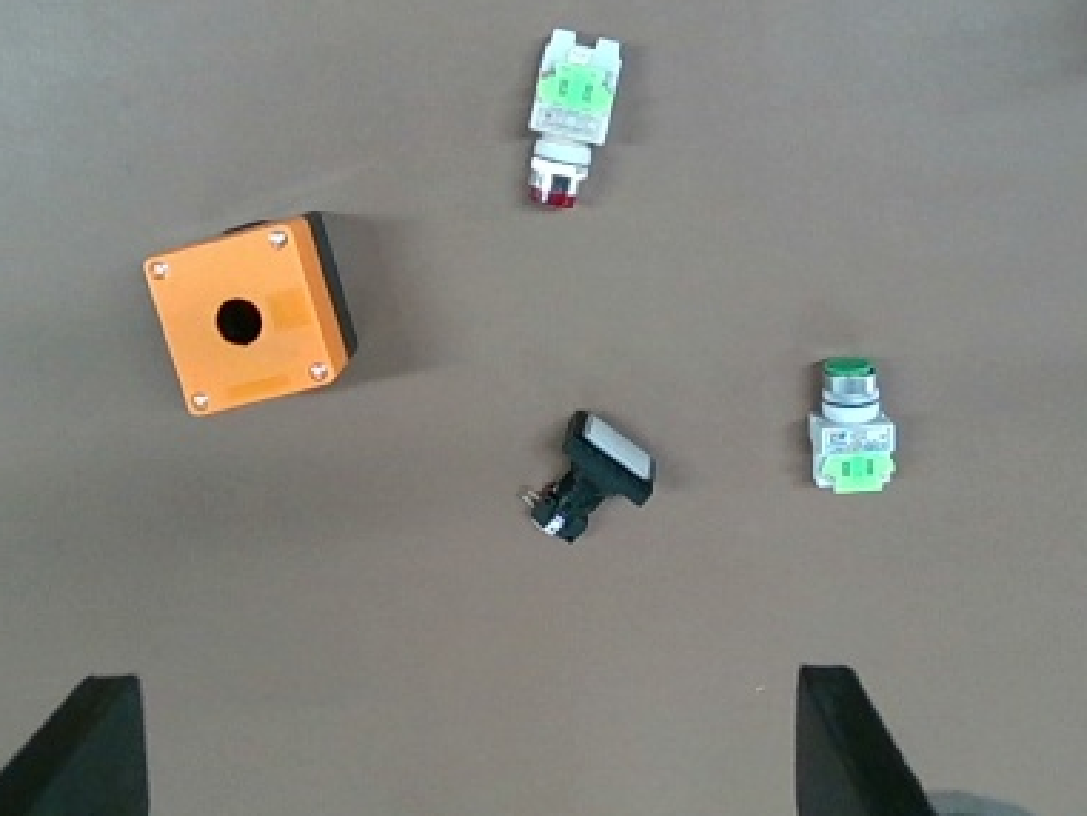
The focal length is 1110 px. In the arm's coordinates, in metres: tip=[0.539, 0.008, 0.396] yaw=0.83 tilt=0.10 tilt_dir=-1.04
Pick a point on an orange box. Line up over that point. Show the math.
Orange box: at (249, 306)
Going straight down, the gripper lands at: (551, 257)
Offset right in the image ~ -0.139 m
Offset up in the image ~ -0.014 m
Image right, in the arm's axes = (cos(yaw), sin(yaw)) = (cos(0.83), sin(0.83)) = (0.675, 0.738)
Image up, in the arm's axes = (-sin(yaw), cos(yaw)) = (-0.738, 0.675)
Move = offset right * image right + offset up * image up = -0.139 * (0.675, 0.738) + (-0.014) * (-0.738, 0.675) = (-0.083, -0.112) m
Goal = tip + move = (0.539, 0.008) + (-0.083, -0.112) = (0.456, -0.104) m
Distance to move = sqrt((-0.083)**2 + (-0.112)**2) = 0.139 m
Lined up before moving (within 0.02 m)? 0.139 >= 0.02, so no
